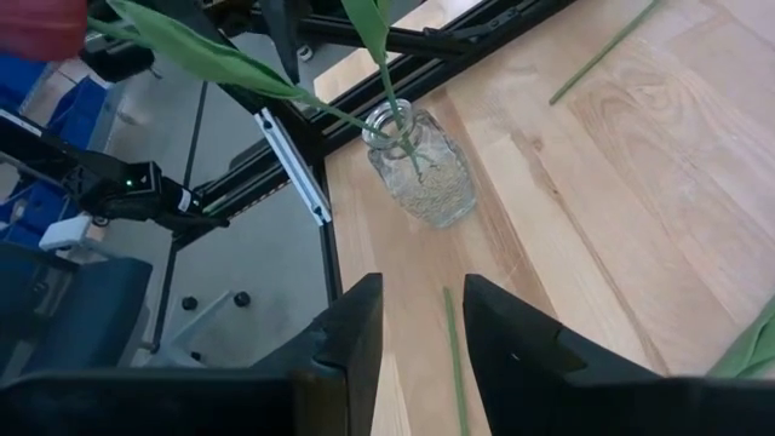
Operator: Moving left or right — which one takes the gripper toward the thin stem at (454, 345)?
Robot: right
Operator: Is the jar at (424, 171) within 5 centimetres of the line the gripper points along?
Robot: yes
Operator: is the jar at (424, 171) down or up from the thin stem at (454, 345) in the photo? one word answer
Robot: up
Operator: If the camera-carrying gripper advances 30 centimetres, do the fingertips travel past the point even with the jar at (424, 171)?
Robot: yes
